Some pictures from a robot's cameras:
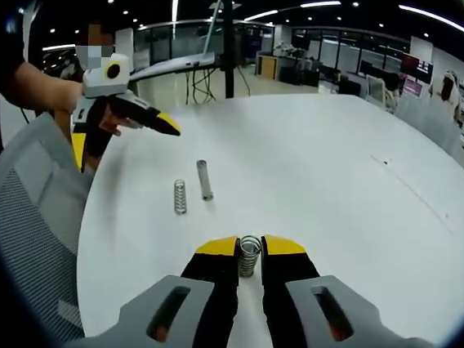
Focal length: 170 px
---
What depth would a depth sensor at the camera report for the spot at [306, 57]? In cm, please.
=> approx. 428.2cm
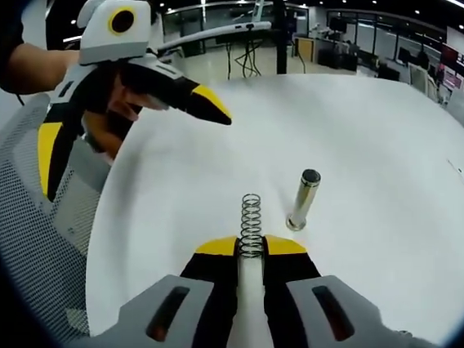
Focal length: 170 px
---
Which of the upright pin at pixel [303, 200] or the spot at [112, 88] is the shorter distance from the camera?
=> the upright pin at pixel [303, 200]
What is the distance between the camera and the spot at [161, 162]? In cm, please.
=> approx. 20.4cm
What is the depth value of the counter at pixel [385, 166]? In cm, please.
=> approx. 15.3cm
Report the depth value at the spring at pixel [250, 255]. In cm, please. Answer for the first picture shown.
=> approx. 11.5cm
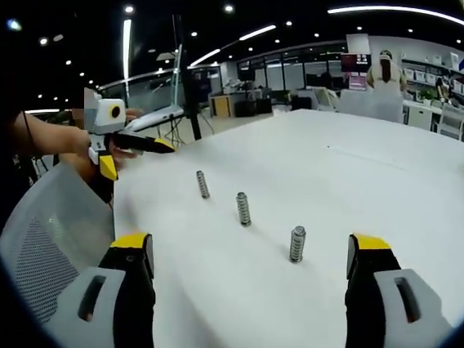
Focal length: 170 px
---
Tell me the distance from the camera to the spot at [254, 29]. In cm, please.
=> approx. 373.6cm
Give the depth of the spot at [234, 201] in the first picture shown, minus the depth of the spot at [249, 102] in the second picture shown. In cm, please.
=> -7.4cm
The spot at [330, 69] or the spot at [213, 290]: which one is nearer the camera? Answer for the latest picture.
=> the spot at [213, 290]
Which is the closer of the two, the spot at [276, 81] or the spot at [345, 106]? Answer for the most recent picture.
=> the spot at [345, 106]
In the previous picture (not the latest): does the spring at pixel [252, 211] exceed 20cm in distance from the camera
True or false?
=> false
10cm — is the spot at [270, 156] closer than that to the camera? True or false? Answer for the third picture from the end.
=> false
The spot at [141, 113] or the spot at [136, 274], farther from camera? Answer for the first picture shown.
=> the spot at [141, 113]
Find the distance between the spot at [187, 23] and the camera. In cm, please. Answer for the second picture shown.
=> approx. 371.3cm
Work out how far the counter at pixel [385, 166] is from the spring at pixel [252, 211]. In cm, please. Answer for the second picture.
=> approx. 17.7cm
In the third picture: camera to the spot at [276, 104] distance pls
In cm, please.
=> approx. 536.3cm
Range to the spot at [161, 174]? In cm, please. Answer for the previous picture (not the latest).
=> approx. 18.9cm
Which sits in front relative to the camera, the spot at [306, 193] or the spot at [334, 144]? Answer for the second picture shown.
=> the spot at [306, 193]
